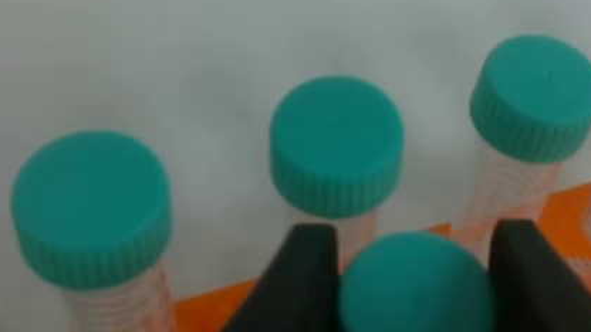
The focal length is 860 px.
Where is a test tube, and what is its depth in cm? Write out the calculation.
Position in the image: (337, 126)
Endpoints: (272, 172), (399, 172)
Apparent size = 399 - 272 = 127 px
Actual size ~ 1.7 cm
Depth = focal length * actual size / apparent size = 860 * 1.7 / 127 = 11.5 cm
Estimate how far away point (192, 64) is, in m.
0.267
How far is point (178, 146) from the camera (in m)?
0.246
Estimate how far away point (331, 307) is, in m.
0.110
